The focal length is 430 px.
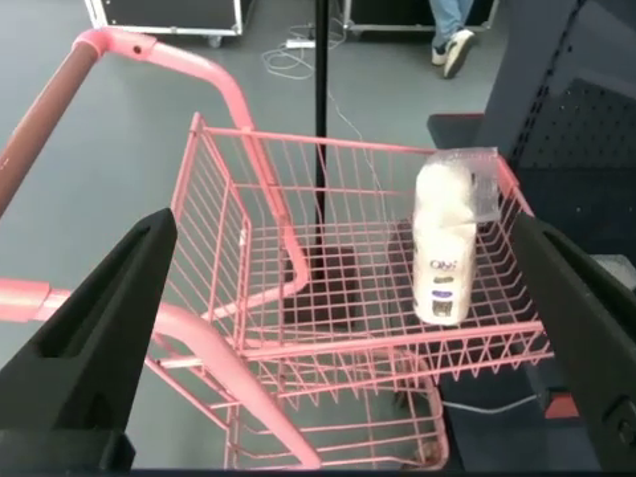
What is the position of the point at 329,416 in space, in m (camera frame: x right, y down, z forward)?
(0.026, 0.443, 1.071)

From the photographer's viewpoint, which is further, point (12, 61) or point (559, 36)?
point (12, 61)

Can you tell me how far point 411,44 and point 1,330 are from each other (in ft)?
7.83

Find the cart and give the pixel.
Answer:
[288, 292]

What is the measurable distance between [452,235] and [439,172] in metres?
0.11

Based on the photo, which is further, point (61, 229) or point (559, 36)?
point (61, 229)

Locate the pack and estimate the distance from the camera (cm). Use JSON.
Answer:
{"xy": [447, 239], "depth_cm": 49.3}

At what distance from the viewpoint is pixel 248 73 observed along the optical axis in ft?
7.70

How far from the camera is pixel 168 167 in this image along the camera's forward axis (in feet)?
5.84

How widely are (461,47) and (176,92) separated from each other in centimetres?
141.3

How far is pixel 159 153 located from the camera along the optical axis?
1.83 meters

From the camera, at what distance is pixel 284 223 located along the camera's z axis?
0.80m

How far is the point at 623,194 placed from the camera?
76.2cm

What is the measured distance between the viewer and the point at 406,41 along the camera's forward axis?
2.55m

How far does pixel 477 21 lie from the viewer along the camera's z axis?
232.0 cm

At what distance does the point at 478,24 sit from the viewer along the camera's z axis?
2.32 m

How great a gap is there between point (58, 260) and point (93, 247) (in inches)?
4.54

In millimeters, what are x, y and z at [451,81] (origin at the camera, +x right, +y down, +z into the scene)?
(693, -821, 2291)
